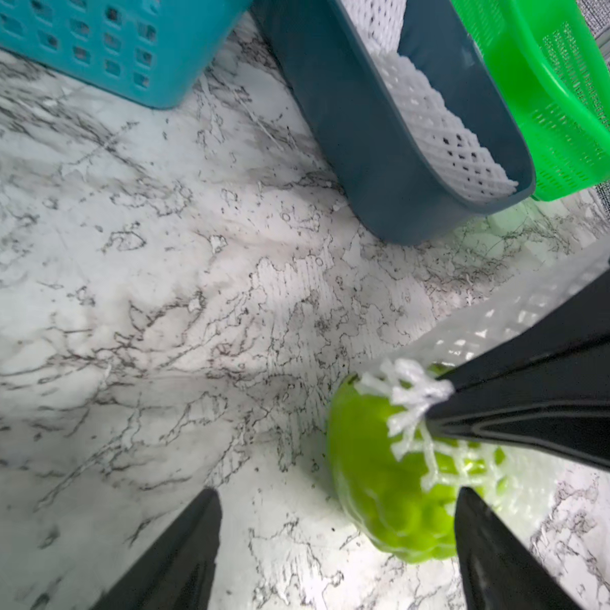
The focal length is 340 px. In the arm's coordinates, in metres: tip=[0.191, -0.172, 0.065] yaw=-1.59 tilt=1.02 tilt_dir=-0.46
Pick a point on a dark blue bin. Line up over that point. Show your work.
Dark blue bin: pixel (360, 132)
Going straight down, the gripper lands at: (251, 493)
Gap right in the picture ≈ 0.031 m
Gap up in the picture ≈ 0.169 m
Picture right, in the arm's axes = (cos(yaw), sin(yaw)) = (cos(-1.59), sin(-1.59)) = (-0.019, -1.000)
Picture up, in the arm's axes = (-sin(yaw), cos(yaw)) = (1.000, -0.019)
Move = gap right × picture right + gap up × picture up = 0.031 × (-0.019, -1.000) + 0.169 × (1.000, -0.019) = (0.168, -0.034) m
New position = tip + move = (0.191, -0.172) + (0.168, -0.034) = (0.359, -0.206) m
Length of the move = √(0.168² + (-0.034)²) = 0.171 m
Lined up to begin with (within 0.02 m)? 0.171 ≥ 0.02, so no
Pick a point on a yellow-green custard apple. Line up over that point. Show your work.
Yellow-green custard apple: pixel (388, 491)
Going straight down, the gripper lands at: (251, 493)
Gap right in the picture ≈ 0.025 m
Gap up in the picture ≈ 0.001 m
Picture right, in the arm's axes = (cos(yaw), sin(yaw)) = (cos(-1.59), sin(-1.59)) = (-0.019, -1.000)
Picture up, in the arm's axes = (-sin(yaw), cos(yaw)) = (1.000, -0.019)
Move = gap right × picture right + gap up × picture up = 0.025 × (-0.019, -1.000) + 0.001 × (1.000, -0.019) = (0.001, -0.025) m
New position = tip + move = (0.191, -0.172) + (0.001, -0.025) = (0.192, -0.197) m
Length of the move = √(0.001² + (-0.025)²) = 0.025 m
Lined up to begin with (within 0.02 m)? 0.025 ≥ 0.02, so no
